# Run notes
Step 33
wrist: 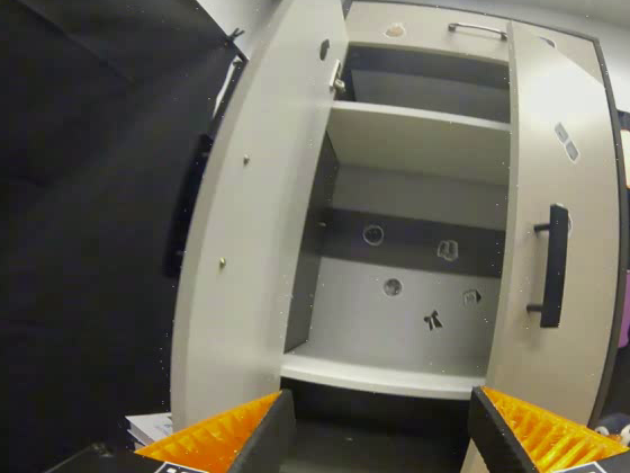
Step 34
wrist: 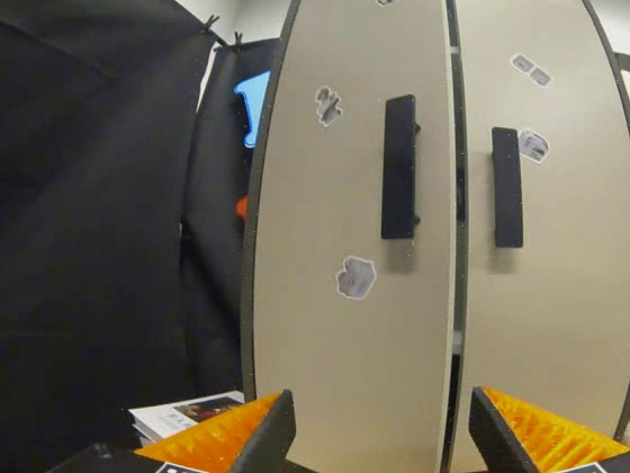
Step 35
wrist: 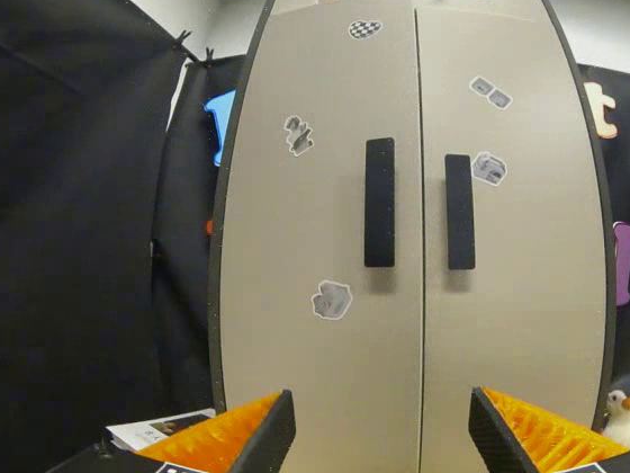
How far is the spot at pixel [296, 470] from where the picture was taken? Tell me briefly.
0.369 metres.
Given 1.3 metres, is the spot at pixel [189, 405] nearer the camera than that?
Yes
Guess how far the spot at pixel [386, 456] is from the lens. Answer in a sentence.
I'd estimate 0.341 metres.
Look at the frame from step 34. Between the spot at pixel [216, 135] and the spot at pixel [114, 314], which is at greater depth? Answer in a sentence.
That would be the spot at pixel [216, 135].
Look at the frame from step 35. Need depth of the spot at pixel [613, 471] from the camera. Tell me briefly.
Somewhere near 0.048 metres.
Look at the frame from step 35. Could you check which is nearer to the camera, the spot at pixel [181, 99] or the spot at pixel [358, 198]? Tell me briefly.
the spot at pixel [358, 198]
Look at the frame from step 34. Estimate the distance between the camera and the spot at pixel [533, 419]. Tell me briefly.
Roughly 0.087 metres from the viewpoint.
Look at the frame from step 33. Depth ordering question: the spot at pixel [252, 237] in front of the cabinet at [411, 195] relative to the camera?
Yes
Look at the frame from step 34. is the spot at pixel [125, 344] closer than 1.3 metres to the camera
Yes
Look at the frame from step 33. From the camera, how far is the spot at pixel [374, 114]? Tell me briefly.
Approximately 0.508 metres.
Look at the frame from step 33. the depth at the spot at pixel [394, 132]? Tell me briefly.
0.553 metres, roughly.
